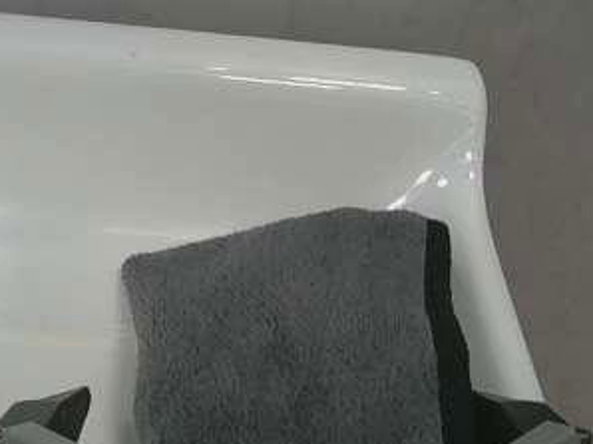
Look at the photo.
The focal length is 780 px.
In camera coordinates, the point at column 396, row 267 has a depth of 231 millimeters.
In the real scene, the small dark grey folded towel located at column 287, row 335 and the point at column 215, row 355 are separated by 20 millimeters, point to point.
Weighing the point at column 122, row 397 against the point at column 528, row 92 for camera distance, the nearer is the point at column 122, row 397.
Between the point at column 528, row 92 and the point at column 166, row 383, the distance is 180 millimeters.
